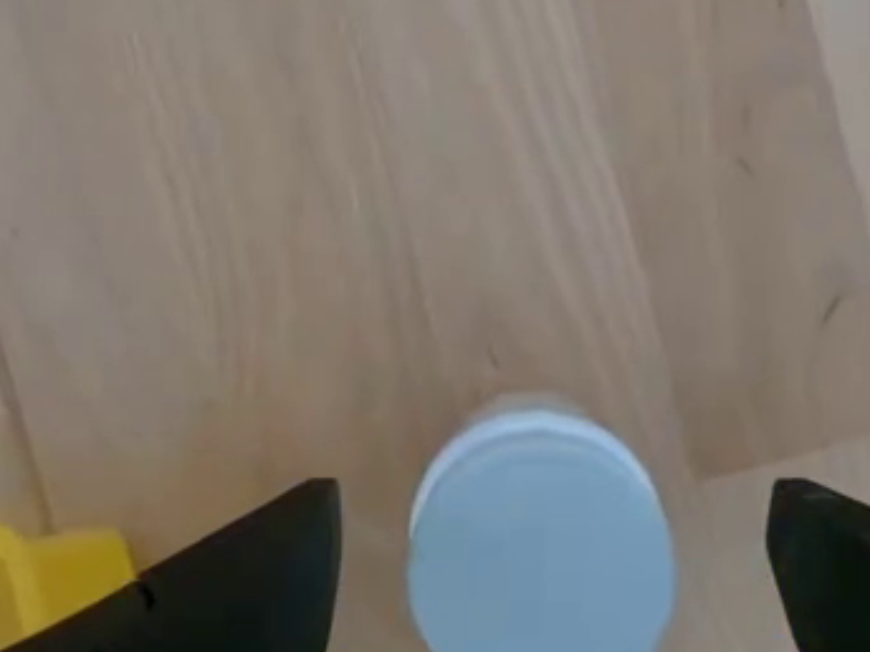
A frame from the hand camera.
Q1. you're the gripper. is the white pill bottle less than 20 millimeters from your fingertips?
A1. yep

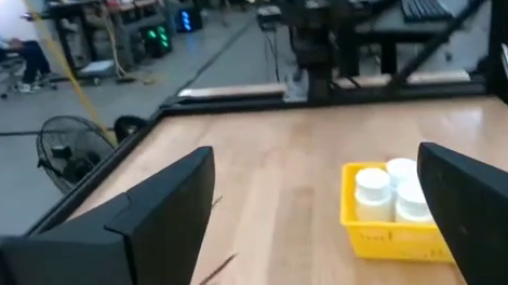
Q2. you're the gripper. is the basket located at (387, 233) less than 600 millimeters from your fingertips?
A2. yep

